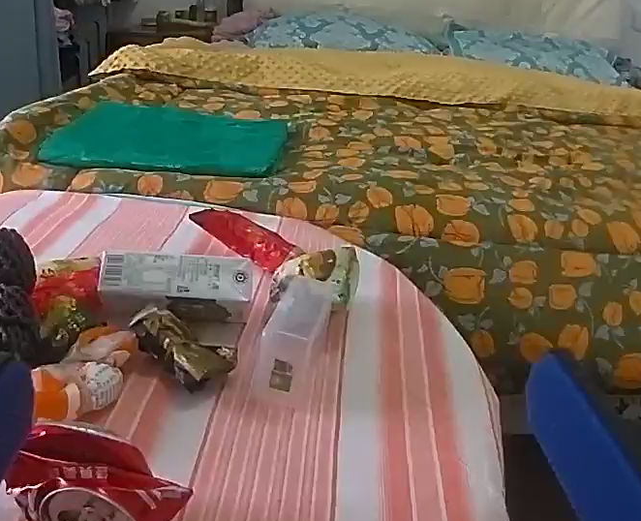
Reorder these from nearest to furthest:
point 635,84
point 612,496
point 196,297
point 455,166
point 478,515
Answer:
point 612,496, point 478,515, point 196,297, point 455,166, point 635,84

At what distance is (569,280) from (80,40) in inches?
88.04

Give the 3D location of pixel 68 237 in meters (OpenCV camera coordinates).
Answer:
(-0.267, -0.021, 0.594)

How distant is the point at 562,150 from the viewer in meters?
1.056

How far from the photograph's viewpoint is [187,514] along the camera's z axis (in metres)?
0.308

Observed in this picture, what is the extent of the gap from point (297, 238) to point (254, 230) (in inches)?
3.30

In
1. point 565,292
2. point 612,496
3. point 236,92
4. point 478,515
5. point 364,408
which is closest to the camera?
point 612,496

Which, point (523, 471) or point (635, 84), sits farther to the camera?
point (635, 84)

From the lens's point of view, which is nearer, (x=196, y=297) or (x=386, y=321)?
(x=196, y=297)

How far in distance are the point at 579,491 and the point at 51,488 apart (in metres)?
0.245

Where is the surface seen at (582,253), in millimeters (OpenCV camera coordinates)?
(334, -3, 708)

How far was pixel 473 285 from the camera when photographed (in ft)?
2.251

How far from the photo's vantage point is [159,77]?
127.3 cm

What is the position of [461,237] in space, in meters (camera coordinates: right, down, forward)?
(0.172, -0.026, 0.716)

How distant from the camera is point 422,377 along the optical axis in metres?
0.447

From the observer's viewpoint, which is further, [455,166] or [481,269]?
[455,166]

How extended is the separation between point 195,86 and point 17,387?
126.6 cm

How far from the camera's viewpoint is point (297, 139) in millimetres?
962

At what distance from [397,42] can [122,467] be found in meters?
2.029

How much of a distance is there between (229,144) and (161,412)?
1.829 feet

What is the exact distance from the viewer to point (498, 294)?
0.683 m

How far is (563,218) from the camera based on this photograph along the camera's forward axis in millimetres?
742

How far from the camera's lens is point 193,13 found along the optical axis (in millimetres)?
2526
